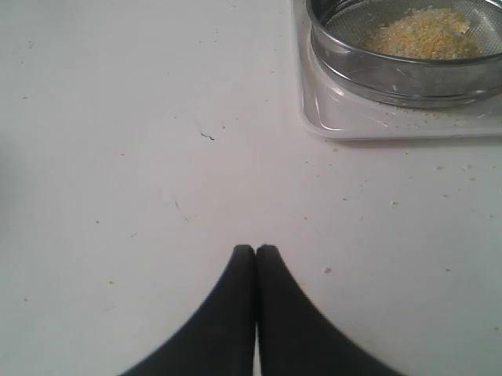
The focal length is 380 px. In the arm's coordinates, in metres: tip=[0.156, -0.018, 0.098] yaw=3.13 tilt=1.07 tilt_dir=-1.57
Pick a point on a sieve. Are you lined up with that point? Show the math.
Sieve: at (343, 23)
Going straight down, the gripper lands at: (255, 366)
Offset right in the image ≈ 0.095 m
Offset up in the image ≈ 0.336 m
Image right, in the arm's axes = (cos(yaw), sin(yaw)) = (cos(3.13), sin(3.13)) = (-1.000, 0.012)
Image up, in the arm's axes = (-sin(yaw), cos(yaw)) = (-0.012, -1.000)
Move = offset right * image right + offset up * image up = 0.095 * (-1.000, 0.012) + 0.336 * (-0.012, -1.000) = (-0.099, -0.335) m
New position = tip + move = (0.156, -0.018) + (-0.099, -0.335) = (0.057, -0.353) m
Distance to move = sqrt((-0.099)^2 + (-0.335)^2) = 0.349 m
Lined up (within 0.02 m)? 0.349 >= 0.02, so no
